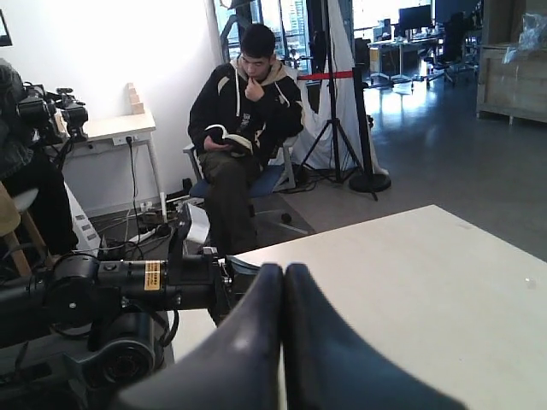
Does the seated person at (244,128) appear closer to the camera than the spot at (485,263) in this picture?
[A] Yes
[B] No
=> [B] No
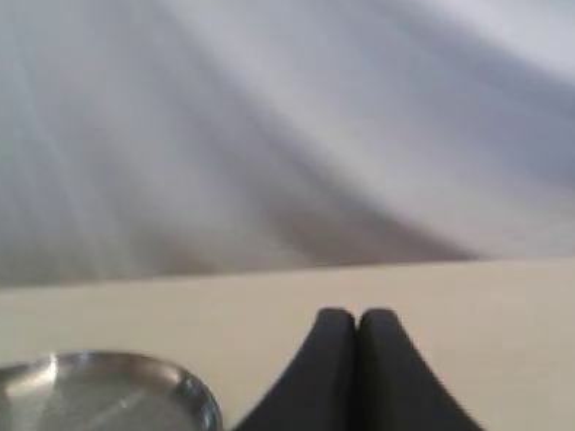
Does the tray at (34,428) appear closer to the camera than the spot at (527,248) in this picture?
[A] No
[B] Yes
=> [B] Yes
